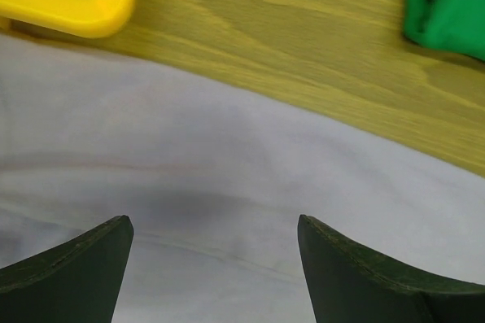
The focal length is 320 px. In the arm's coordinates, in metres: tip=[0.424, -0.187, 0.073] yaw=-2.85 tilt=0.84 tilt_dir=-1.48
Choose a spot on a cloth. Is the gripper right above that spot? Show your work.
Cloth: at (209, 192)
Spot straight below the gripper: (199, 207)
Error right in the image ≈ 0.007 m
Error up in the image ≈ 0.008 m
Image right, in the arm's axes = (cos(yaw), sin(yaw)) = (cos(-2.85), sin(-2.85)) = (-0.958, -0.287)
Image up, in the arm's axes = (-sin(yaw), cos(yaw)) = (0.287, -0.958)
Move = error right × image right + error up × image up = 0.007 × (-0.958, -0.287) + 0.008 × (0.287, -0.958) = (-0.004, -0.010) m
New position = tip + move = (0.424, -0.187) + (-0.004, -0.010) = (0.420, -0.197) m
Length of the move = √((-0.004)² + (-0.010)²) = 0.011 m
Lined up (within 0.02 m)? 0.011 < 0.02, so yes
